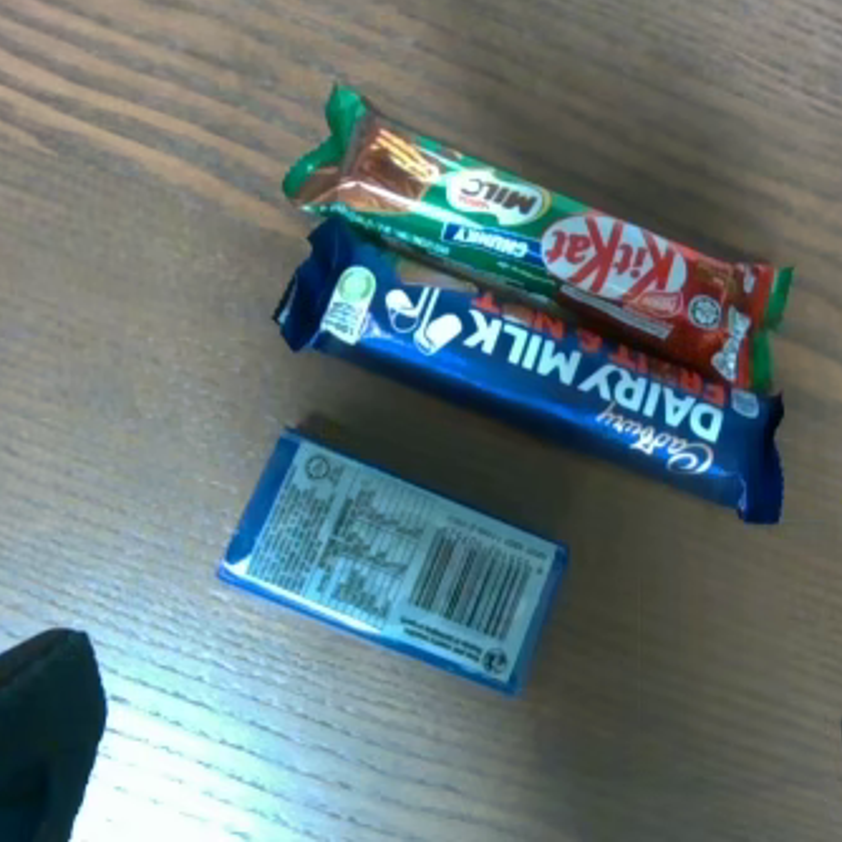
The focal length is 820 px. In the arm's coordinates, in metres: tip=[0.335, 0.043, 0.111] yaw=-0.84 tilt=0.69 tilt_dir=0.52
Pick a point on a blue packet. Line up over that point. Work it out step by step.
Blue packet: pixel (356, 548)
Where the gripper would land: (389, 622)
Gap right in the picture ≈ -0.009 m
Gap up in the picture ≈ 0.017 m
Picture right, in the arm's axes = (cos(yaw), sin(yaw)) = (cos(-0.84), sin(-0.84)) = (0.667, -0.745)
Picture up, in the arm's axes = (-sin(yaw), cos(yaw)) = (0.745, 0.667)
Move = gap right · picture right + gap up · picture up = -0.009 · (0.667, -0.745) + 0.017 · (0.745, 0.667) = (0.007, 0.018) m
Target = tip + move = (0.335, 0.043) + (0.007, 0.018) = (0.342, 0.061) m
Length of the move = √(0.007² + 0.018²) = 0.019 m
Lined up before moving (within 0.02 m)? 0.019 < 0.02, so yes
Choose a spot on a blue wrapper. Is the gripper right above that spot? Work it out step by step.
Blue wrapper: pixel (386, 313)
Where the gripper would land: (389, 622)
Gap right in the picture ≈ -0.003 m
Gap up in the picture ≈ 0.076 m
Picture right, in the arm's axes = (cos(yaw), sin(yaw)) = (cos(-0.84), sin(-0.84)) = (0.667, -0.745)
Picture up, in the arm's axes = (-sin(yaw), cos(yaw)) = (0.745, 0.667)
Move = gap right · picture right + gap up · picture up = -0.003 · (0.667, -0.745) + 0.076 · (0.745, 0.667) = (0.055, 0.053) m
Target = tip + move = (0.335, 0.043) + (0.055, 0.053) = (0.390, 0.096) m
Length of the move = √(0.055² + 0.053²) = 0.076 m
Lined up (within 0.02 m)? 0.076 ≥ 0.02, so no
